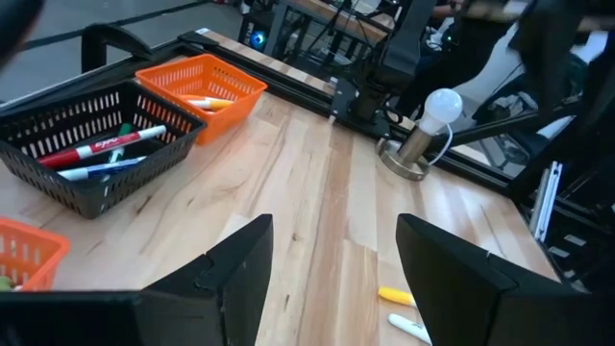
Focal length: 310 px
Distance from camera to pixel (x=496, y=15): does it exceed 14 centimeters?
Yes
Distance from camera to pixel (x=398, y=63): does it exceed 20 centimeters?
Yes
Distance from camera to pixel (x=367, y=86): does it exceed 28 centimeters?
Yes
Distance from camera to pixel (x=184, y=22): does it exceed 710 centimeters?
No
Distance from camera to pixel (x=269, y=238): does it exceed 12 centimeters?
No
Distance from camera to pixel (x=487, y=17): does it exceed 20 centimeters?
Yes
